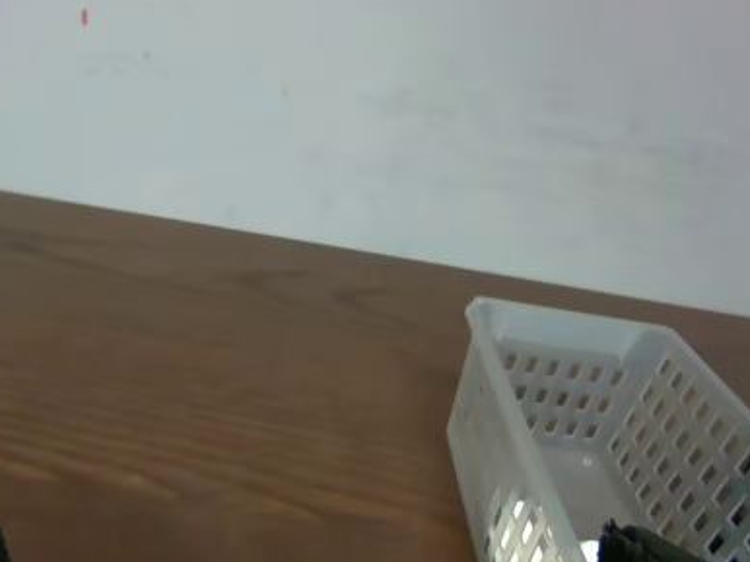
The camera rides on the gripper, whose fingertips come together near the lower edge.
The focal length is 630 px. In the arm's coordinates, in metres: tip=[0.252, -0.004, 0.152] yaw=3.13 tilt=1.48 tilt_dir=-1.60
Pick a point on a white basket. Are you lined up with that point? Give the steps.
White basket: at (525, 471)
Where the gripper would land if lowered straight down: below the picture
Gap right in the picture ≈ 0.110 m
Gap up in the picture ≈ 0.125 m
Picture right, in the arm's axes = (cos(yaw), sin(yaw)) = (cos(3.13), sin(3.13)) = (-1.000, 0.012)
Picture up, in the arm's axes = (-sin(yaw), cos(yaw)) = (-0.012, -1.000)
Move = gap right * picture right + gap up * picture up = 0.110 * (-1.000, 0.012) + 0.125 * (-0.012, -1.000) = (-0.112, -0.124) m
Goal = tip + move = (0.252, -0.004) + (-0.112, -0.124) = (0.140, -0.128) m
Distance to move = sqrt((-0.112)^2 + (-0.124)^2) = 0.167 m
Lined up (within 0.02 m)? 0.167 >= 0.02, so no
